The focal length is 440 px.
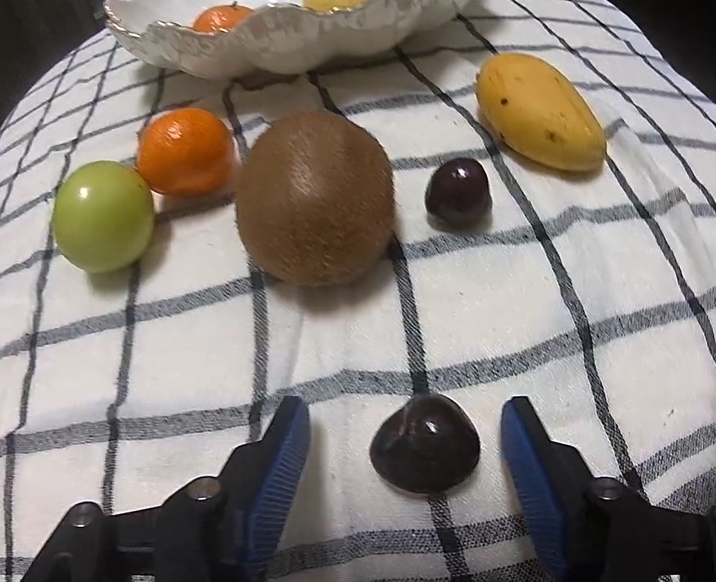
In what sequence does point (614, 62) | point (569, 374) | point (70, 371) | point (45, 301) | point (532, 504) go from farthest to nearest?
1. point (614, 62)
2. point (45, 301)
3. point (70, 371)
4. point (569, 374)
5. point (532, 504)

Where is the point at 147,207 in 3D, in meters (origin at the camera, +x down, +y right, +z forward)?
(-0.035, -0.089, 0.167)

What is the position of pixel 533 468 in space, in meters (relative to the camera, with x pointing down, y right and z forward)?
(0.041, 0.039, 0.088)

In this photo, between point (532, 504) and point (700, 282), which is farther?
point (700, 282)

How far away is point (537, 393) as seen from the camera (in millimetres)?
132

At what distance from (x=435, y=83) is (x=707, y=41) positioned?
1.729 feet

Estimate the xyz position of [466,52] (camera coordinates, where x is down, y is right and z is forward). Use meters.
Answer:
(-0.156, 0.067, 0.247)

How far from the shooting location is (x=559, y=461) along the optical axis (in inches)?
3.32

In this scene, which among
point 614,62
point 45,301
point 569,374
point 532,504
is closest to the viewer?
point 532,504

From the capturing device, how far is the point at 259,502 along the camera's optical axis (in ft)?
0.25

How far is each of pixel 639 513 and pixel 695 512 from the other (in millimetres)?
79

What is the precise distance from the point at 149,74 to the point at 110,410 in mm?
259

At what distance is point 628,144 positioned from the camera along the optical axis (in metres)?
0.18

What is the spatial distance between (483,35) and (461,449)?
0.903ft

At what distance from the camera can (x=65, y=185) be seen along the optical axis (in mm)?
150

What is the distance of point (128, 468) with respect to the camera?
130mm

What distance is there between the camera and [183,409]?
0.463ft

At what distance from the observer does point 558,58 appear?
0.24 metres

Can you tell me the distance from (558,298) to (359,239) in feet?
0.25

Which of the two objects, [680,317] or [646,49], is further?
[646,49]

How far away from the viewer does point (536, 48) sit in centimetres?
24.9

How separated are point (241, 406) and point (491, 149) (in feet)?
0.52

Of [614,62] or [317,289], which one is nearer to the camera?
[317,289]
